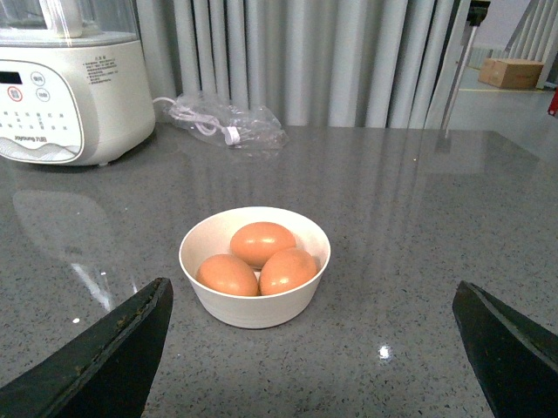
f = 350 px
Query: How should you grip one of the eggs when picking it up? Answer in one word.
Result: Gently
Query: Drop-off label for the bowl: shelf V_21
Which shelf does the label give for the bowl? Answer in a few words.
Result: Shelf V_21
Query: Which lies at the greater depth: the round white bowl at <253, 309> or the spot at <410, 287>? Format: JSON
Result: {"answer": "spot at <410, 287>"}
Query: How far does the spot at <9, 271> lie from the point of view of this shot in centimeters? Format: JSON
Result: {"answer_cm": 31.8}
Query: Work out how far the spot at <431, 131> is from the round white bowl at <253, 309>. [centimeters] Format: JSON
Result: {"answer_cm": 60.8}
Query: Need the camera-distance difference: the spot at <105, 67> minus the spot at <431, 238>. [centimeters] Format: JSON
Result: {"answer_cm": 8.5}
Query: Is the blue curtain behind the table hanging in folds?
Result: Yes, but it's whitish-grey, not blue.
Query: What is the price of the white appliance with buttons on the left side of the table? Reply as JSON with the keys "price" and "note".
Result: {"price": null, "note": "The price can't be told from the photo."}
